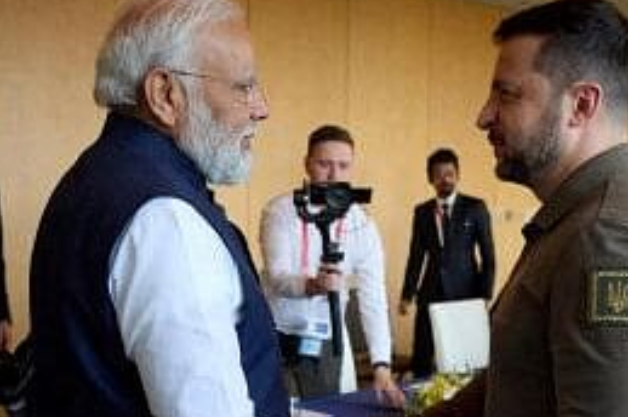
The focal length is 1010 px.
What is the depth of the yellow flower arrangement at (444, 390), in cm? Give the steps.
Edges: (406, 406), (473, 375)
Real size ≈ 20.5 cm
Size in the image = √((473 - 406)² + (406 - 375)²) = 74 px
Depth = focal length · real size / size in the image = 1010 · 20.5 / 74 = 279.8 cm
